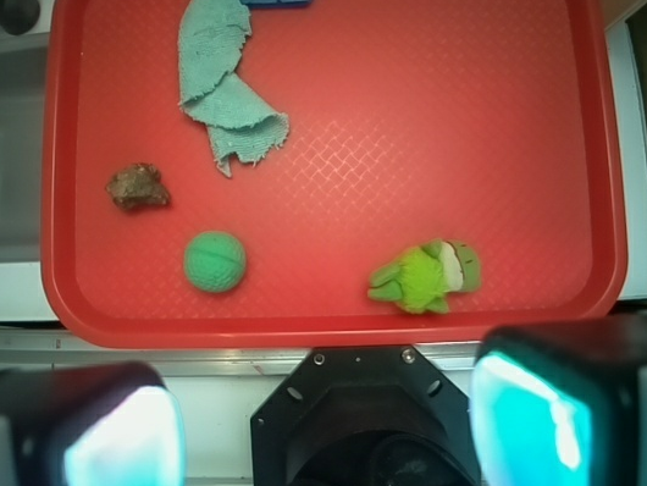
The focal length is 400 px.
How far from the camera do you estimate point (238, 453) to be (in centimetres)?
27.5

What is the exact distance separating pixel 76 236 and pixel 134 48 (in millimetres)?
143

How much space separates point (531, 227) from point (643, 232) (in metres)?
0.093

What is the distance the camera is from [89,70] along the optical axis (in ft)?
0.940

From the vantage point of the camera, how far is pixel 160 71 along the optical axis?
287mm

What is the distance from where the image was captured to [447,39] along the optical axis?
0.289m

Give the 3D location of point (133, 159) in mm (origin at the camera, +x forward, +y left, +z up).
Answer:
(283, 135, 59)

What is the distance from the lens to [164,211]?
0.282 m

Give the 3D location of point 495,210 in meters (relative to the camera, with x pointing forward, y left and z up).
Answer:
(0.283, -0.122, 0.023)

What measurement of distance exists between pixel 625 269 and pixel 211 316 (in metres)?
0.292

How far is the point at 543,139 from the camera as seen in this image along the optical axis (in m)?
0.286

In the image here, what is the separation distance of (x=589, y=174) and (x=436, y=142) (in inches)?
4.59

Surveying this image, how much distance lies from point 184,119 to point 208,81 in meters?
0.034

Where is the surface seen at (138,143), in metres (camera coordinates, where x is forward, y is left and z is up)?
(0.284, 0.131, 0.071)

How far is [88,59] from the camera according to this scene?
0.941 ft

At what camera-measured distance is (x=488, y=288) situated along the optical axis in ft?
0.917

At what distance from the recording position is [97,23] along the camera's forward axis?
11.36 inches
